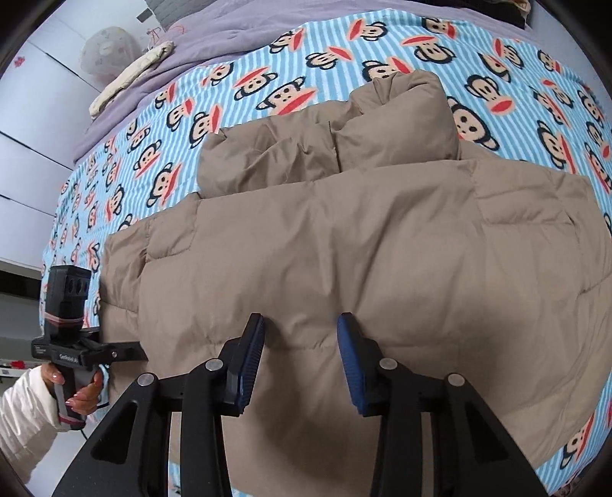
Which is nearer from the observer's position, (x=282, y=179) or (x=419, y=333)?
(x=419, y=333)

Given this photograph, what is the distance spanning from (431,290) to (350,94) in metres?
0.181

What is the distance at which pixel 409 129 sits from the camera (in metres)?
0.130

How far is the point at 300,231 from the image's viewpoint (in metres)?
0.124

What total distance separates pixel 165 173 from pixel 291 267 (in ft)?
1.042

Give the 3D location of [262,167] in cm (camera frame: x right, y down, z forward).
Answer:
(-2.8, -7.0, 16.4)

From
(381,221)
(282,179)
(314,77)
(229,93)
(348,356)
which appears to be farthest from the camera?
(229,93)

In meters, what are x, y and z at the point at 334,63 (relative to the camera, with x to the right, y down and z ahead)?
(0.049, -0.279, 0.243)

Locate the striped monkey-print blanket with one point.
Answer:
[267,57]

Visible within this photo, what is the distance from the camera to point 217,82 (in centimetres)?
32.4

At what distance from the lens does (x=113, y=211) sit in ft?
1.129

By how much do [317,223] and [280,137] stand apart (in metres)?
0.110

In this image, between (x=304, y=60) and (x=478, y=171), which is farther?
(x=304, y=60)

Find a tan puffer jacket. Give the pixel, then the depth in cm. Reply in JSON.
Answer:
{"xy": [344, 249], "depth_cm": 11.7}

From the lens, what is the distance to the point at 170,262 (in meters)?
0.160

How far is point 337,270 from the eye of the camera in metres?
0.117

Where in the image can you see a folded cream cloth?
(130, 76)

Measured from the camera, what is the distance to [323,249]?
0.391 feet

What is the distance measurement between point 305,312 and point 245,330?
0.032 meters

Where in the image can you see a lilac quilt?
[230, 27]

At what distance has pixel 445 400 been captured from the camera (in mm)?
57
